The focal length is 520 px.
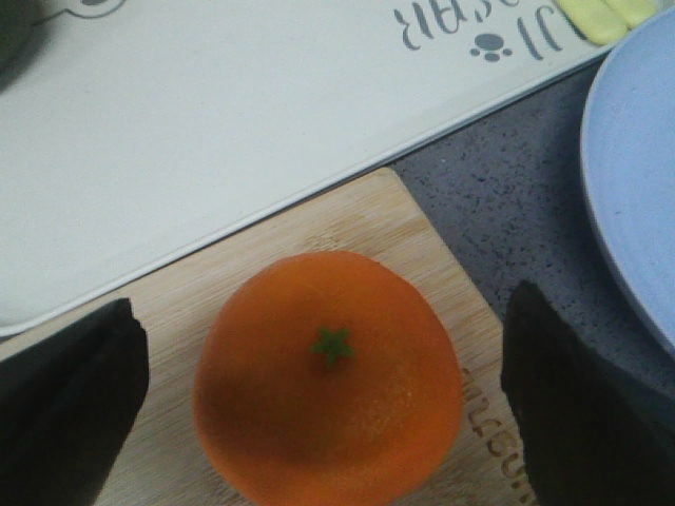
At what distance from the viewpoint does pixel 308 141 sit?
0.24m

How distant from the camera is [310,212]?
20.6 cm

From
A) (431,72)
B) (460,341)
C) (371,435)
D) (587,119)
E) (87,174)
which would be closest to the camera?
(371,435)

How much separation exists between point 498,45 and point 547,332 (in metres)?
0.21

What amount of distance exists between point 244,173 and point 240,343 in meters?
0.11

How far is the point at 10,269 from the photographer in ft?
0.68

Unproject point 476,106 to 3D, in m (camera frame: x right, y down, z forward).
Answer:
(0.064, -0.057, 0.241)

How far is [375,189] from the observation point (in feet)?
0.69

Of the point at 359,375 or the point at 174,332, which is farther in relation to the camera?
the point at 174,332

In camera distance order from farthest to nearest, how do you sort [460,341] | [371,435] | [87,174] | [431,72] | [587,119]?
[431,72] → [87,174] → [587,119] → [460,341] → [371,435]

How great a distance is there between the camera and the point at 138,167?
0.758ft

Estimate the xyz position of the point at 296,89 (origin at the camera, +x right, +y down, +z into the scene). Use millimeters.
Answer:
(-20, -68, 251)

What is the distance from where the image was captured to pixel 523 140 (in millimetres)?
242

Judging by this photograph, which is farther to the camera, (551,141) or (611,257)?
(551,141)

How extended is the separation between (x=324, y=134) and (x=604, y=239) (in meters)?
0.12

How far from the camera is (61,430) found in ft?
0.24

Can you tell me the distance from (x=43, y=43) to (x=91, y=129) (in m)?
0.06

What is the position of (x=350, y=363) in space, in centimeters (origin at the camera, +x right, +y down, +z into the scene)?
(0.3, 3.3, 12.7)

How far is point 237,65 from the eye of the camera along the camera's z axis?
25.8cm

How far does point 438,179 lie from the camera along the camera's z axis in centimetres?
23.1

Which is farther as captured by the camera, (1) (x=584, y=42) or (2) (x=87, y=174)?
(1) (x=584, y=42)

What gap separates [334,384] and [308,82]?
0.554 ft

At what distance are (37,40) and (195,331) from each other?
7.26 inches
